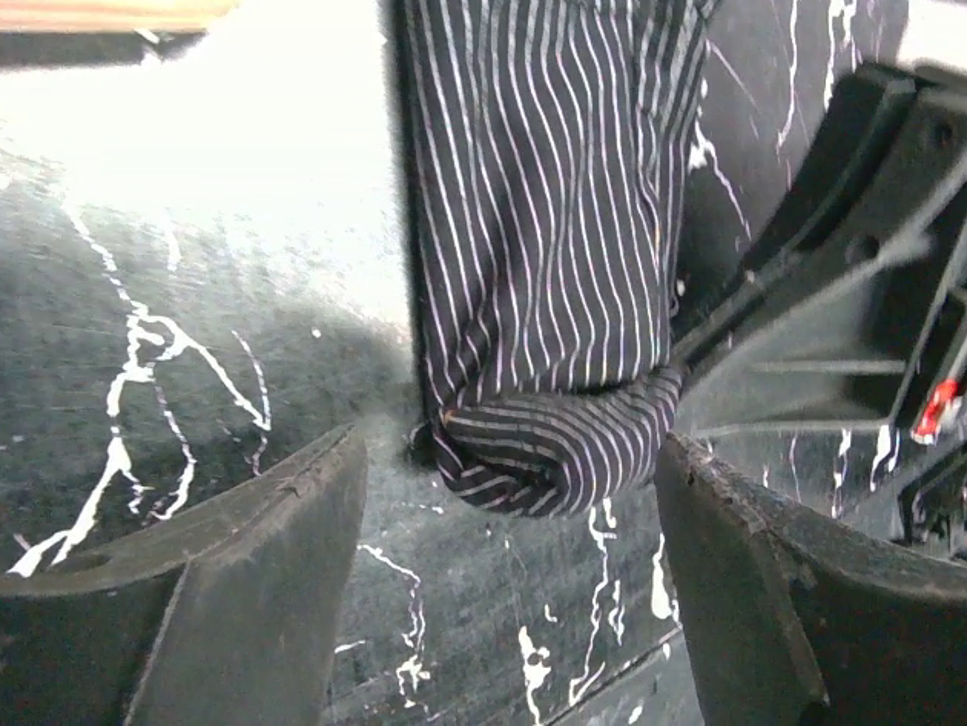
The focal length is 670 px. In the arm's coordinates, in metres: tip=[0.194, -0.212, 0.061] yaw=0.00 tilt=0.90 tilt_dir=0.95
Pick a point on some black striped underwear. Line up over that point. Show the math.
Black striped underwear: pixel (556, 72)
Where the gripper would land: (409, 401)
Offset right in the picture: about 0.049 m
Offset up in the picture: about 0.094 m
Picture right, in the arm's axes = (cos(yaw), sin(yaw)) = (cos(0.00), sin(0.00)) = (1.000, 0.000)
Picture up, in the arm's axes = (-sin(yaw), cos(yaw)) = (0.000, 1.000)
Move = offset right * picture right + offset up * picture up = 0.049 * (1.000, 0.000) + 0.094 * (0.000, 1.000) = (0.049, 0.094) m
Target = tip + move = (0.194, -0.212) + (0.049, 0.094) = (0.243, -0.118) m
Length of the move = sqrt(0.049^2 + 0.094^2) = 0.106 m
Lined up already (within 0.02 m)? 0.106 >= 0.02, so no
